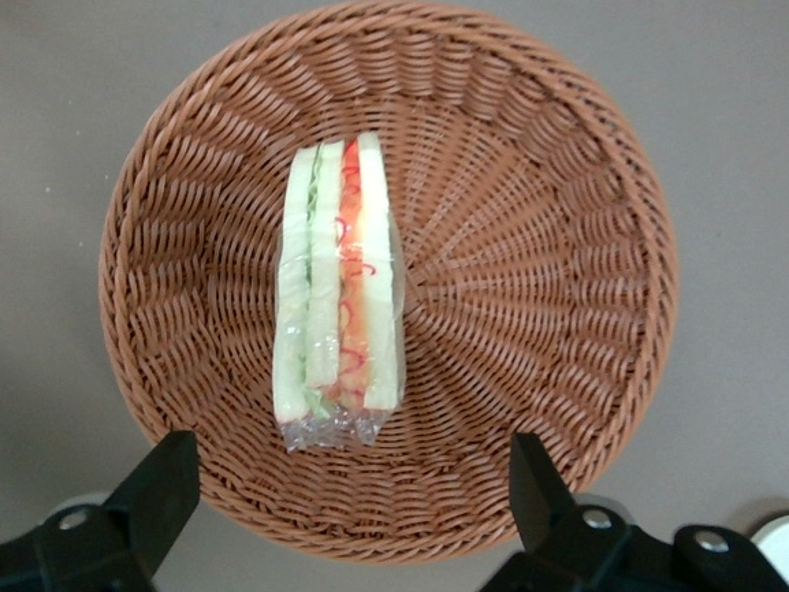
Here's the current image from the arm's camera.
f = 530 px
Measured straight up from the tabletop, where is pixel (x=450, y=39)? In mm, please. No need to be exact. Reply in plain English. Its height is 52 millimetres.
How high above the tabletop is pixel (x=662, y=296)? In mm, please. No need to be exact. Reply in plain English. Its height is 59 millimetres.
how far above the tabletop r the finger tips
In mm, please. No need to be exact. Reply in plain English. The tips are 166 millimetres up.
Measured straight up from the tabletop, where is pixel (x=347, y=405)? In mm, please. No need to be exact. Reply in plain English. Its height is 129 millimetres.
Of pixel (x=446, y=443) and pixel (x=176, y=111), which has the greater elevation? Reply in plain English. Pixel (x=176, y=111) is higher.
